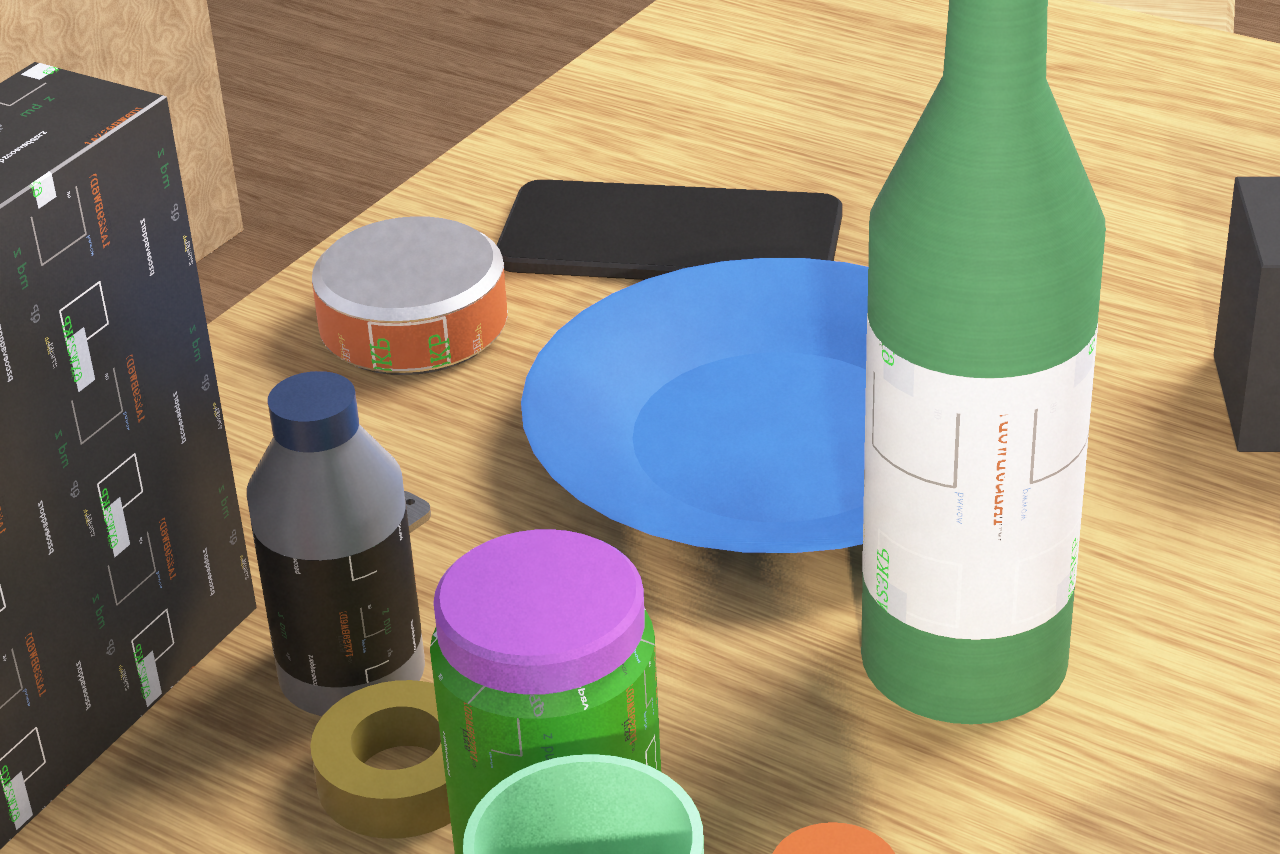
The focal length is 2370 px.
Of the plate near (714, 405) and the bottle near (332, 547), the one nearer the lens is the bottle.
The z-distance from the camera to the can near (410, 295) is 40.5 inches.
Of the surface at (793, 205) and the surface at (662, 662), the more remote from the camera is the surface at (793, 205).
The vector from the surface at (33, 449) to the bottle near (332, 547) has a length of 4.2 inches.
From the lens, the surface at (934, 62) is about 49.6 inches away.
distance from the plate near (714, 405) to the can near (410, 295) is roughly 5.6 inches
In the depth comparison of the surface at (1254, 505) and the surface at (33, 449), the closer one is the surface at (33, 449).
